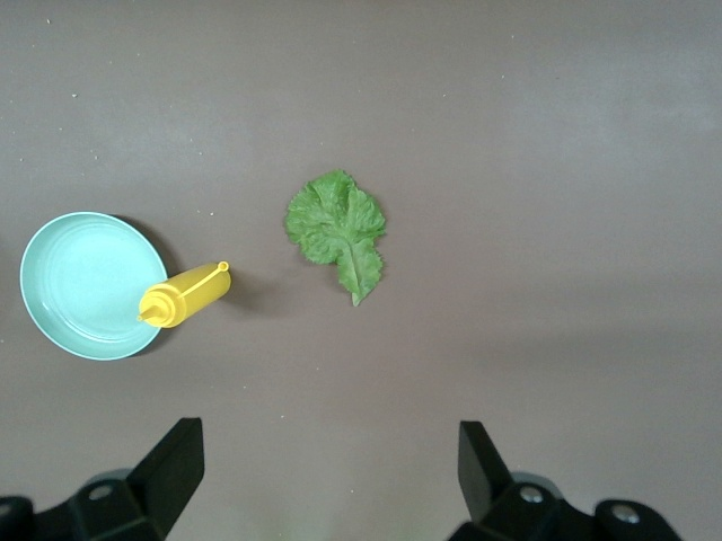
move to the leaf at pixel (x=334, y=220) in tool frame (centimetres; use signs: + is left and down and forward):
(2, -8, 39)
